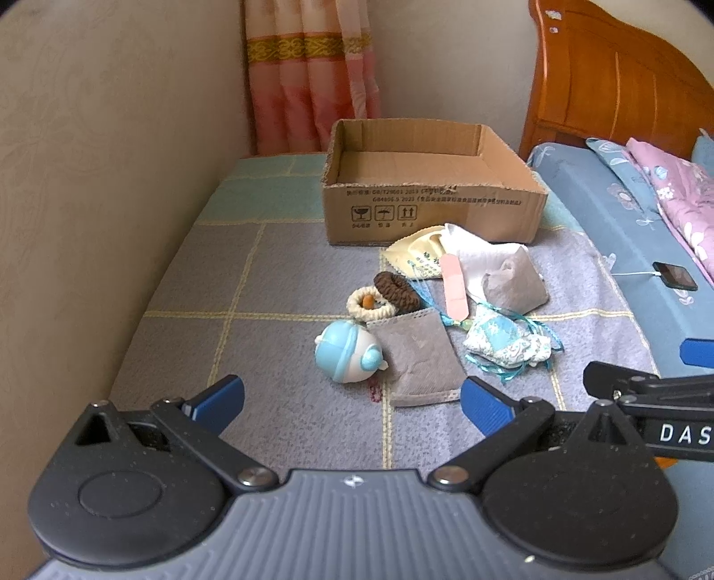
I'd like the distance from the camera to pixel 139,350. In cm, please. Roughly 27.5 cm.
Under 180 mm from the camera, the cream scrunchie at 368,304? No.
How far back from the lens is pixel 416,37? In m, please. Roughly 0.863 m.
